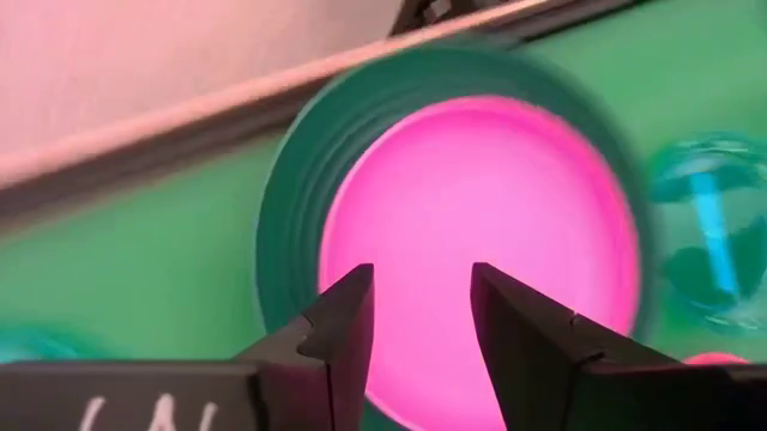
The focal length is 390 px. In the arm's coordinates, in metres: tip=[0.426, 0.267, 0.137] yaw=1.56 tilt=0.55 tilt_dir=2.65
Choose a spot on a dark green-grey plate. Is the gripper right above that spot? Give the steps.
Dark green-grey plate: pixel (288, 216)
Where the gripper would land: (345, 279)
Offset right in the image ≈ -0.035 m
Offset up in the image ≈ 0.033 m
Image right, in the arm's axes = (cos(yaw), sin(yaw)) = (cos(1.56), sin(1.56)) = (0.011, 1.000)
Image up, in the arm's axes = (-sin(yaw), cos(yaw)) = (-1.000, 0.011)
Move = offset right * image right + offset up * image up = -0.035 * (0.011, 1.000) + 0.033 * (-1.000, 0.011) = (-0.033, -0.035) m
Target = tip + move = (0.426, 0.267) + (-0.033, -0.035) = (0.393, 0.232) m
Distance to move = sqrt((-0.033)^2 + (-0.035)^2) = 0.048 m
Lined up (within 0.02 m)? 0.048 >= 0.02, so no
